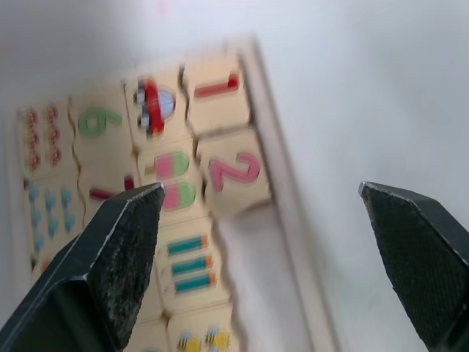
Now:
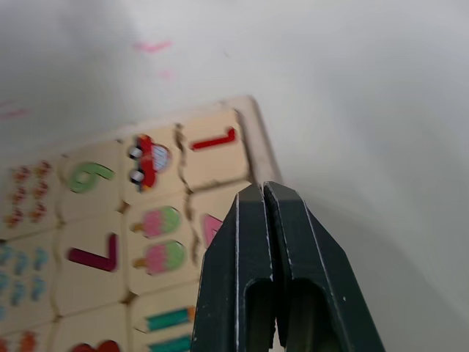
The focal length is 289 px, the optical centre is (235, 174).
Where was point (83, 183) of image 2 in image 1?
[93, 128]
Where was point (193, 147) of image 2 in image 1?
[197, 94]
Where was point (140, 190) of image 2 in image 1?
[149, 135]
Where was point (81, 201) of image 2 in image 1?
[95, 145]
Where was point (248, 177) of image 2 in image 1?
[248, 123]
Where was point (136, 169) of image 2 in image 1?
[143, 114]
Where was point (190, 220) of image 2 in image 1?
[199, 164]
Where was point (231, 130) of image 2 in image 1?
[234, 76]
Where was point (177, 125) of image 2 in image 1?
[181, 69]
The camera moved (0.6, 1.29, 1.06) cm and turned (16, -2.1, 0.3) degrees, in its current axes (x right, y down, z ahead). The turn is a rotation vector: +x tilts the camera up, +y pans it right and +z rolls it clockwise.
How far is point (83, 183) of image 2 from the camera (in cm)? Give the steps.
Match in image 1: (93, 128)
Lens distortion: small
Without the rotation = (93, 128) rotated by (-16, 2.1, -0.3) degrees = (107, 210)
Parallax in y = 210 - 183 = 27 px
Pixels from centre = 210 - 174 = 36 px
Depth = (focal length * move down - pixels from centre * move ahead) / parallax = (289 * 1.29 - 36 * 1.06) / 27 = (372.81 - 38.16) / 27 = 334.65 / 27 = 12.4 cm
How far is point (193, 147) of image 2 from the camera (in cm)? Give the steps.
Match in image 1: (197, 94)
Lens distortion: small
Without the rotation = (197, 94) rotated by (-16, 2.1, -0.3) degrees = (209, 177)
Parallax in y = 177 - 147 = 30 px
Pixels from centre = 177 - 174 = 3 px
Depth = (focal length * move down - pixels from centre * move ahead) / parallax = (289 * 1.29 - 3 * 1.06) / 30 = (372.81 - 3.18) / 30 = 369.63 / 30 = 12.3 cm
